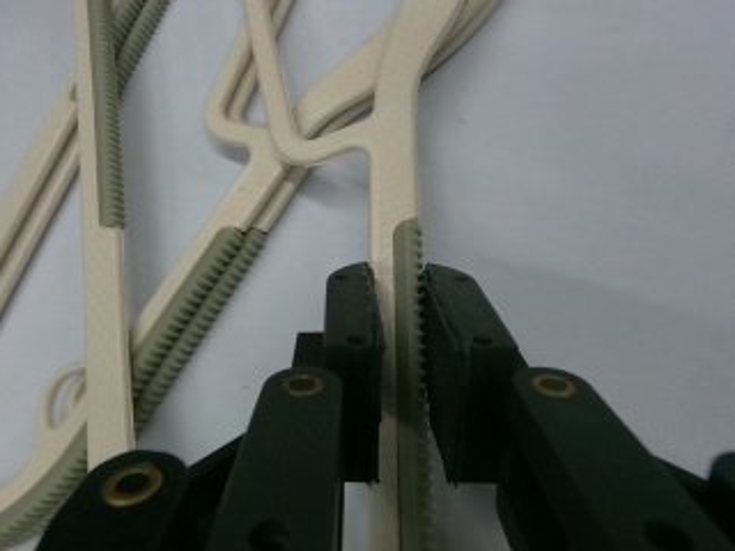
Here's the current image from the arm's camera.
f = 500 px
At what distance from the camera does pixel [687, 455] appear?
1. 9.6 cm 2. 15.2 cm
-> 1
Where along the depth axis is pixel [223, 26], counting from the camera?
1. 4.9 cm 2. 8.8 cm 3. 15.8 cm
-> 3
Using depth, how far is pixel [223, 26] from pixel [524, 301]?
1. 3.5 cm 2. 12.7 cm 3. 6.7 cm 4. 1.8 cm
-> 2
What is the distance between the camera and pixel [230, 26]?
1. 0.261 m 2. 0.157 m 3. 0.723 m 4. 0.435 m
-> 2
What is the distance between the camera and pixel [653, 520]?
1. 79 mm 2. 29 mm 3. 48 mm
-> 3
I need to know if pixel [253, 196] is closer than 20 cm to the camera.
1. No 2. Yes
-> 2
